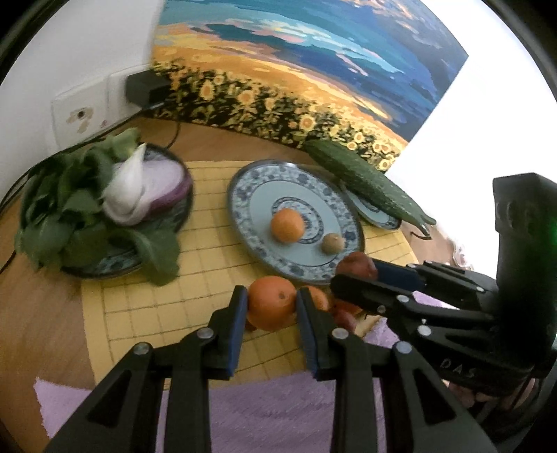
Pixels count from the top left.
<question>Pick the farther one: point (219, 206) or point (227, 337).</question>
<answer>point (219, 206)</answer>
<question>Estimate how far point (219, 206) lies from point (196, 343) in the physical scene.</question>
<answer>around 17.2cm</answer>
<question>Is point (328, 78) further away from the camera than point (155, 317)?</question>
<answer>yes</answer>
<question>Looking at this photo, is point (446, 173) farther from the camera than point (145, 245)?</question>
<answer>yes</answer>
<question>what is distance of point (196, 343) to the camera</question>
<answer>around 7.0cm</answer>
